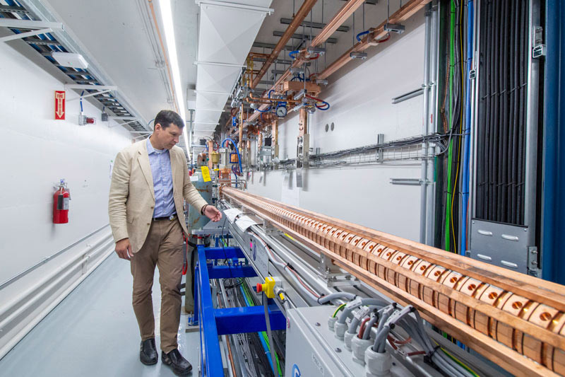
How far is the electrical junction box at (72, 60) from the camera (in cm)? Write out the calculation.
Edges: (53, 58), (87, 62)
True size ≈ 28.2 cm
Apparent size = sqrt((87 - 53)^2 + (62 - 58)^2) = 34 px
Focal length ≈ 290 px
Depth = focal length * true size / apparent size = 290 * 28.2 / 34 = 240.5 cm
